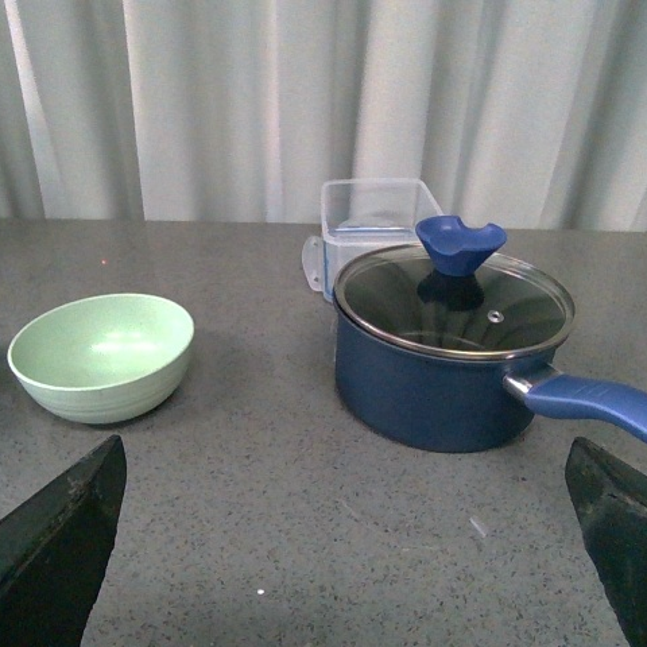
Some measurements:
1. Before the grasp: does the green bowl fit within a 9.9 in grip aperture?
Yes
